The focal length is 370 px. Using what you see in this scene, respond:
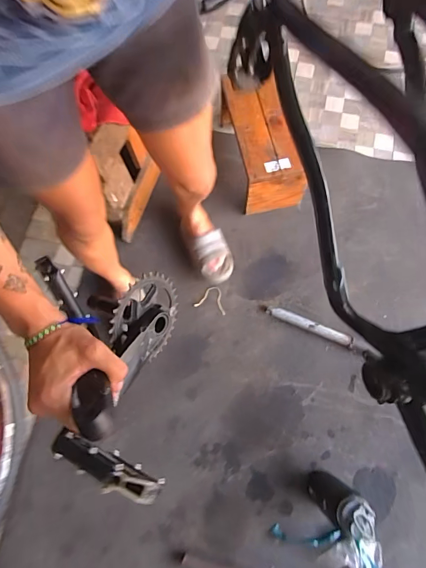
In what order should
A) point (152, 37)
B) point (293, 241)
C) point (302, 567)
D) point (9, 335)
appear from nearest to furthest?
point (152, 37) → point (302, 567) → point (9, 335) → point (293, 241)

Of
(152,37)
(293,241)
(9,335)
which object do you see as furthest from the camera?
(293,241)

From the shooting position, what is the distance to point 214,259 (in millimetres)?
1178

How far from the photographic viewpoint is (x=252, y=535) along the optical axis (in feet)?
3.317

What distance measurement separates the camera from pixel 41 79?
1.558 ft

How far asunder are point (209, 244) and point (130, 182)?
324 mm

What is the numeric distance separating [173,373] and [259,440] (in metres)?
0.321

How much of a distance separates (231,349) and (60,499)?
24.72 inches

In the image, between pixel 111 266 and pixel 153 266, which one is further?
pixel 153 266

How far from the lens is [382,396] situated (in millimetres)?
430

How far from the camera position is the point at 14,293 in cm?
38.5

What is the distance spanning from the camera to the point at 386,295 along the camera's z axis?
1242 mm

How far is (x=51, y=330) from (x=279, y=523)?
932 mm

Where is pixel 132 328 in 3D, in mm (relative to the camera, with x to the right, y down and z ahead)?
(-102, 56, 469)

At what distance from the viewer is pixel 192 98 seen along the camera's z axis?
1.919ft

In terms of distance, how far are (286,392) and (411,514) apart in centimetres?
45.2

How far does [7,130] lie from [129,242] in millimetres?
763

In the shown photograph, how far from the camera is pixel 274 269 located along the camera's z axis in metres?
1.239

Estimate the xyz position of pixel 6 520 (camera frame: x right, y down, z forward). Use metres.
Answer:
(-0.578, 0.663, 1.036)

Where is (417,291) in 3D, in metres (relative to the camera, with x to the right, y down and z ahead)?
(0.650, 0.025, 1.177)

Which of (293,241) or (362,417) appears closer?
(362,417)

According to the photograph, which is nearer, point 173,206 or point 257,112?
point 257,112

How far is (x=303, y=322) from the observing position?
44.64 inches
